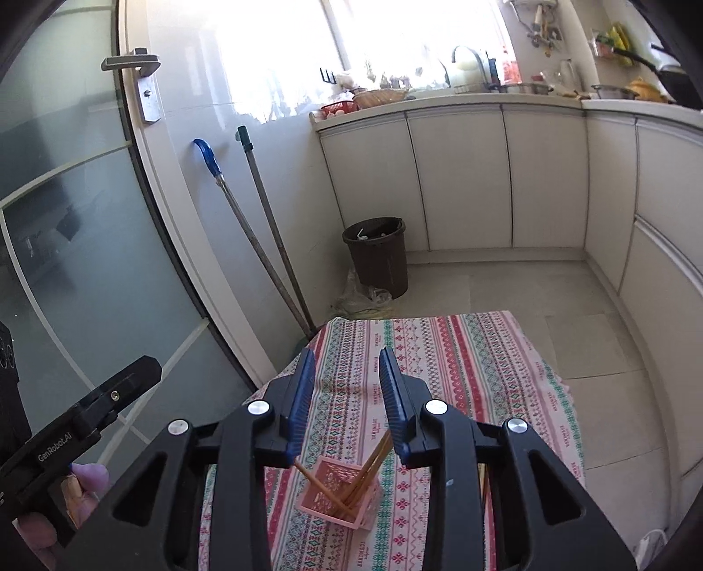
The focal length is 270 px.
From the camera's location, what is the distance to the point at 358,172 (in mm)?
1123

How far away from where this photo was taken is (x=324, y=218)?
1124 millimetres

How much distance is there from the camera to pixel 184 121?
0.47m

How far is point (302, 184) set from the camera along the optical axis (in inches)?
38.47

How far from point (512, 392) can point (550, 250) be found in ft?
3.25

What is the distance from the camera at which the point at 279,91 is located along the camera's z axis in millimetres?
800

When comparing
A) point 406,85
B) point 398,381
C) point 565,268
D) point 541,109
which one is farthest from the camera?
point 406,85

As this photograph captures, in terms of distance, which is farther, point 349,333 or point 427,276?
point 427,276

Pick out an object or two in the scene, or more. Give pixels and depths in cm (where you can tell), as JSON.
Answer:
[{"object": "pink lattice holder", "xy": [338, 499], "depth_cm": 26.2}, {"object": "dark trash bin", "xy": [378, 255], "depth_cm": 101.7}, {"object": "glass door", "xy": [66, 220]}]

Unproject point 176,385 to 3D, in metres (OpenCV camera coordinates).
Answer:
(-0.296, 0.166, 0.381)

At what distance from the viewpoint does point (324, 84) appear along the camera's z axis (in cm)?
112.4

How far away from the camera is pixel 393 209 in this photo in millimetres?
1172

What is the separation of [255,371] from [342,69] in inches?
71.05

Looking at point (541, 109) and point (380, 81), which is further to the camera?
point (380, 81)

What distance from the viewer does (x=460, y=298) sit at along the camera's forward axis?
103.1 cm

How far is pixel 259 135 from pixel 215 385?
73.2 cm

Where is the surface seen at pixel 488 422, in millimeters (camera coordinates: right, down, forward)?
(222, 208, 348)

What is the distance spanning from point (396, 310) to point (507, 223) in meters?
0.63
